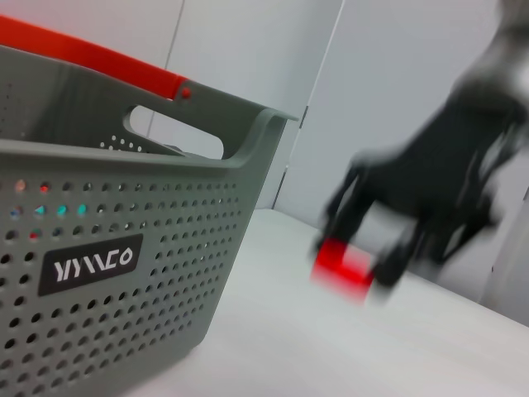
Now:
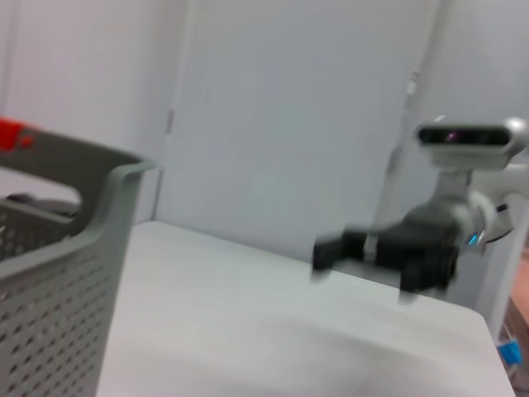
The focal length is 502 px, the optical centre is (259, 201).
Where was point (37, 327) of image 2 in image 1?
[182, 227]
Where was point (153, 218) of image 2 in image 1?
[272, 207]
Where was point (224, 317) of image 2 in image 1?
[330, 299]
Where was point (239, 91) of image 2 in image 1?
[375, 94]
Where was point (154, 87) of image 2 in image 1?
[294, 81]
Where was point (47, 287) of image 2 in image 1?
[196, 195]
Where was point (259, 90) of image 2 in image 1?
[397, 95]
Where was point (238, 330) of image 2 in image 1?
[342, 313]
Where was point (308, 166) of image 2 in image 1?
hidden
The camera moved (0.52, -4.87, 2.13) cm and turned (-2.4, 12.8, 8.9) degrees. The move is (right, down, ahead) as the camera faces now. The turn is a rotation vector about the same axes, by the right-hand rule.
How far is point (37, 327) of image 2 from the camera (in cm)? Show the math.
Same point in image 1: (182, 227)
Lens distortion: small
Corrected for the turn = (182, 227) rotated by (2.4, -12.8, -8.9) degrees = (66, 228)
Parallax in y = 228 − 327 = -99 px
Pixels from centre = 228 − 201 = 27 px
Depth = (focal length × move down − pixels from centre × move ahead) / parallax = (502 × (-4.87) − 27 × 2.13) / (-99) = (-2444.74 − 57.51) / (-99) = -2502.25 / (-99) = 25.3 cm
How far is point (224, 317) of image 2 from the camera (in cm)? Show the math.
Same point in image 1: (330, 299)
Lens distortion: small
Corrected for the turn = (330, 299) rotated by (2.4, -12.8, -8.9) degrees = (230, 273)
Parallax in y = 273 − 317 = -44 px
Pixels from centre = 273 − 201 = 72 px
Depth = (focal length × move down − pixels from centre × move ahead) / parallax = (502 × (-4.87) − 72 × 2.13) / (-44) = (-2444.74 − 153.36) / (-44) = -2598.1 / (-44) = 59.0 cm
